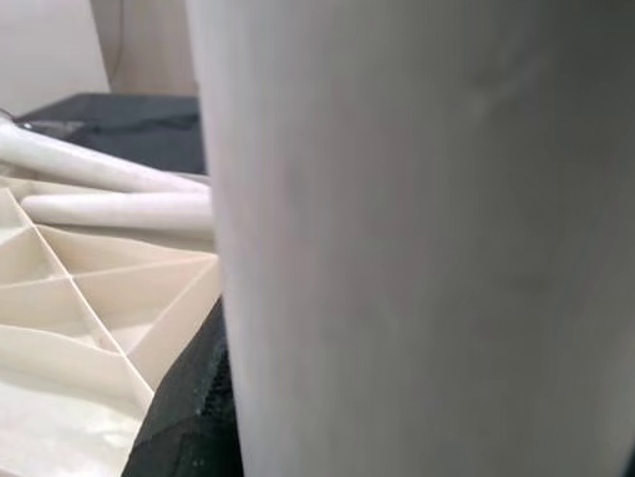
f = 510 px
<question>How far away from the viewer does the surface at column 396, row 232 sit? Tell me briefly.</question>
<answer>Looks like 0.050 meters.</answer>
<question>How far away from the viewer does the surface at column 39, row 345 sit? Tell me briefly.</question>
<answer>Looks like 0.293 meters.</answer>
<question>How far away from the viewer does the surface at column 94, row 402 sit? Tell me briefly.</question>
<answer>Looks like 0.280 meters.</answer>
<question>How far away from the viewer does the surface at column 8, row 390 sit? Tell me briefly.</question>
<answer>Looks like 0.290 meters.</answer>
<question>How far away from the viewer does the surface at column 147, row 421 sit? Tell me briefly.</question>
<answer>Looks like 0.066 meters.</answer>
<question>How far away from the viewer does the surface at column 169, row 422 sit? Tell me briefly.</question>
<answer>Looks like 0.063 meters.</answer>
<question>What distance is the surface at column 456, row 67 from the camera at? Answer in a sentence.</question>
<answer>The camera is 0.043 meters from the surface at column 456, row 67.</answer>
<question>In three-dimensional space, how far apart are the surface at column 147, row 421 and the surface at column 396, row 232? Tell me briefly.</question>
<answer>0.041 meters</answer>
